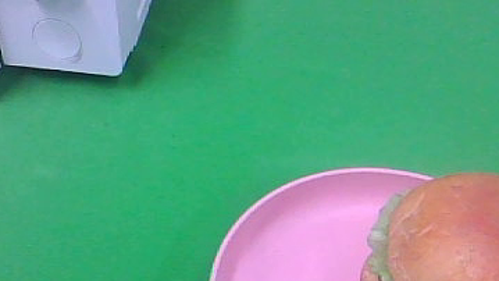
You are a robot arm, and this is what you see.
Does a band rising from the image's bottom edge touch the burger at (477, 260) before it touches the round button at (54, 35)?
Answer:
yes
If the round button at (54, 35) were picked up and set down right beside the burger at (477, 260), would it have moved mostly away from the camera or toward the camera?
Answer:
toward the camera
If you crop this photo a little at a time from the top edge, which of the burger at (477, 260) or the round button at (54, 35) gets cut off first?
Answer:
the round button
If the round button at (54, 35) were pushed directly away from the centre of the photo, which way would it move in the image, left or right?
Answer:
left
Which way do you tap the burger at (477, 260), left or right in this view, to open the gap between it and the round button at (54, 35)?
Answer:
right
